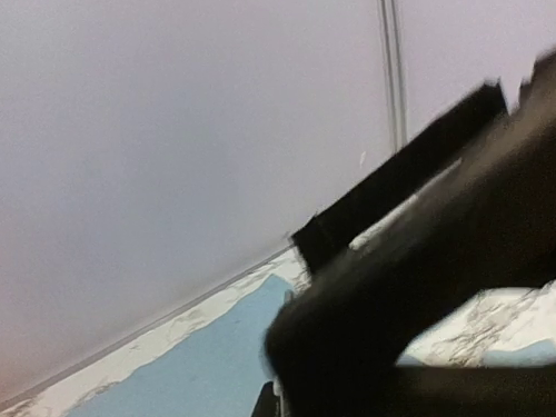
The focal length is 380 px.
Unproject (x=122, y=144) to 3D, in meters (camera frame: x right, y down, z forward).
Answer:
(-0.215, -0.088, 0.485)

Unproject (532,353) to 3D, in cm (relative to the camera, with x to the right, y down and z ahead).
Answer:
(32.3, 18.6, 38.0)

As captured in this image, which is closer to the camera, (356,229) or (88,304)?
(356,229)

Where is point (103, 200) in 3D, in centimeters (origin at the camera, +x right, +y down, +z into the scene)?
(-24.5, -1.0, 49.1)

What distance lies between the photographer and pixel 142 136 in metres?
0.50

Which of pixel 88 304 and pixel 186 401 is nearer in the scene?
pixel 186 401

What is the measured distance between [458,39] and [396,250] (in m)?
0.72

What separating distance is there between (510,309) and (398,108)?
1.606 feet

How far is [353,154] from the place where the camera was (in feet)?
2.46

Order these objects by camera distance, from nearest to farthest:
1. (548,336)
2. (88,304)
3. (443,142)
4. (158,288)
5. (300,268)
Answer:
(443,142), (548,336), (88,304), (158,288), (300,268)

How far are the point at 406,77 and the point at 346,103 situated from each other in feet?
0.54

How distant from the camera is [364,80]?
2.333 ft

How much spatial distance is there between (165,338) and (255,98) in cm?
40.4

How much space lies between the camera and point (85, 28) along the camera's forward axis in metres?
0.40

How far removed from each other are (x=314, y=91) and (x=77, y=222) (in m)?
0.45

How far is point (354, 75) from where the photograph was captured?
69.2 cm

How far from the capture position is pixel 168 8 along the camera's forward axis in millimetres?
458

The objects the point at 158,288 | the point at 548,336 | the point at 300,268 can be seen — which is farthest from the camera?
the point at 300,268

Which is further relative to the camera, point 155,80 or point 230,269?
point 230,269

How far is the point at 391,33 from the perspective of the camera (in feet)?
2.28

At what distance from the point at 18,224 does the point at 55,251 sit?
6.8 cm

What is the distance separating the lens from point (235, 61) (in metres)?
0.54

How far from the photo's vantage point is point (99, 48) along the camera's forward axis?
1.392 feet
